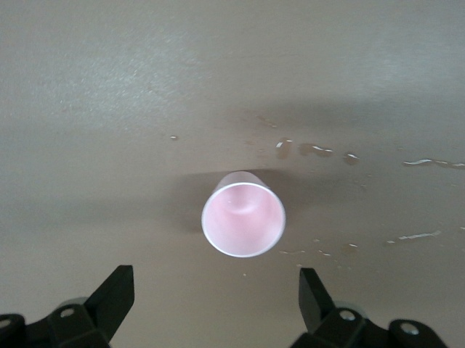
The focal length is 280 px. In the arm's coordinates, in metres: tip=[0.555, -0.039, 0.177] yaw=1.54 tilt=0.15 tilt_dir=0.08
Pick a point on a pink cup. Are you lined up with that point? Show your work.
Pink cup: pixel (243, 215)
Going straight down, the gripper lands at: (223, 193)
Error right in the picture: about 0.024 m
Error up in the picture: about -0.028 m
Picture right, in the arm's axes = (cos(yaw), sin(yaw)) = (cos(1.54), sin(1.54)) = (0.031, 1.000)
Picture up, in the arm's axes = (-sin(yaw), cos(yaw)) = (-1.000, 0.031)
Move = error right * picture right + error up * picture up = 0.024 * (0.031, 1.000) + (-0.028) * (-1.000, 0.031) = (0.029, 0.023) m
New position = tip + move = (0.555, -0.039) + (0.029, 0.023) = (0.584, -0.016) m
Length of the move = sqrt(0.029^2 + 0.023^2) = 0.037 m
Lined up (within 0.02 m)? 0.037 >= 0.02, so no
